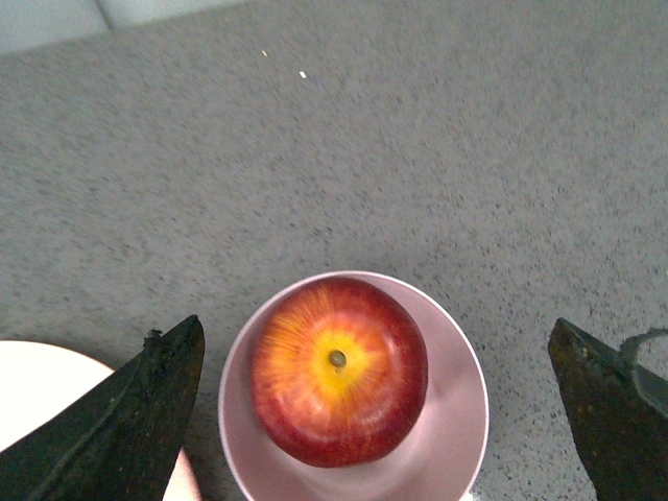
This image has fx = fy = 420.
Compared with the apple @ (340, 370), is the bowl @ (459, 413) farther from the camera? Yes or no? Yes.
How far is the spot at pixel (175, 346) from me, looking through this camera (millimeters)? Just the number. 86
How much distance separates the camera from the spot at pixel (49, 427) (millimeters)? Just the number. 65
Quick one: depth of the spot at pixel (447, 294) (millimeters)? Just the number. 258
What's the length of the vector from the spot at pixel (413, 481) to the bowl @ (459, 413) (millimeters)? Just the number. 38
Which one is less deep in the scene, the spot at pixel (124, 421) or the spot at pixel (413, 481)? spot at pixel (124, 421)
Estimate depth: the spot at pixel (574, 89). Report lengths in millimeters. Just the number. 349
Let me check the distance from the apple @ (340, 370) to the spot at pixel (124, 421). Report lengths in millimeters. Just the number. 101
